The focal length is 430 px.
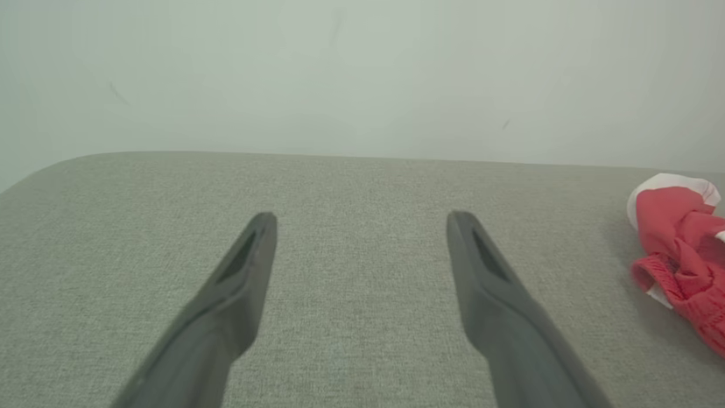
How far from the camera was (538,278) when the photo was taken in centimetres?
30.0

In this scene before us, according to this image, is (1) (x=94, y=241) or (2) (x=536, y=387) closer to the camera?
(2) (x=536, y=387)

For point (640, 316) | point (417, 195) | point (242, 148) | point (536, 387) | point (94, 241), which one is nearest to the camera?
point (536, 387)

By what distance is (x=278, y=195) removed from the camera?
0.388 metres

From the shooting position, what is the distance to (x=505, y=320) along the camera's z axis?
3.06 inches

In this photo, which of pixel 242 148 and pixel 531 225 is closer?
pixel 531 225

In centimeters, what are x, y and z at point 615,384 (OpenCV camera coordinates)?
(14.2, 10.2, 23.4)

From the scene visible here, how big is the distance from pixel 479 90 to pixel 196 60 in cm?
41.0

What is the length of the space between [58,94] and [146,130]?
131mm

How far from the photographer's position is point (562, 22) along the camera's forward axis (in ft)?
1.963

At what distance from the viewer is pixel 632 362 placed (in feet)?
0.806

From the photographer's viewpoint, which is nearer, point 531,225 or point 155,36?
point 531,225

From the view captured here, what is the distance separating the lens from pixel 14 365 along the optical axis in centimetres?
22.4

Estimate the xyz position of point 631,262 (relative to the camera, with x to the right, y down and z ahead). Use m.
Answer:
(0.208, 0.045, 0.325)

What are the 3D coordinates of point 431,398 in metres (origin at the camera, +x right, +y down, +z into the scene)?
(0.037, 0.103, 0.221)

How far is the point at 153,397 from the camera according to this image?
2.41 inches

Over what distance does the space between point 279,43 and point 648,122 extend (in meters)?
0.578

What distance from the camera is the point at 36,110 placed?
61.5 centimetres

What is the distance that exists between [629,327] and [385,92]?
0.458 m

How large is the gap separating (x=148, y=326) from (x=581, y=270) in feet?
0.976

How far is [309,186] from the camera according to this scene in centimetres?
40.6

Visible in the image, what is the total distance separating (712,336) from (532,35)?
48.3 cm

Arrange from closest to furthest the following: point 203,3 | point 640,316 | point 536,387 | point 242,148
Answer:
point 536,387, point 640,316, point 203,3, point 242,148
